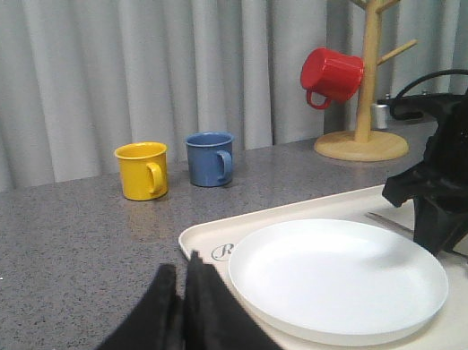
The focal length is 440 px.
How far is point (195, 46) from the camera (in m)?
0.740
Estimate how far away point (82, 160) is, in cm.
74.1
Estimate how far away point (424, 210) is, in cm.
41.1
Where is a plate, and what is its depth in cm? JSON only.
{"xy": [338, 274], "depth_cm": 41.5}
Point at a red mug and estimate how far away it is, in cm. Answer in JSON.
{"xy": [330, 77], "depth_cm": 67.3}
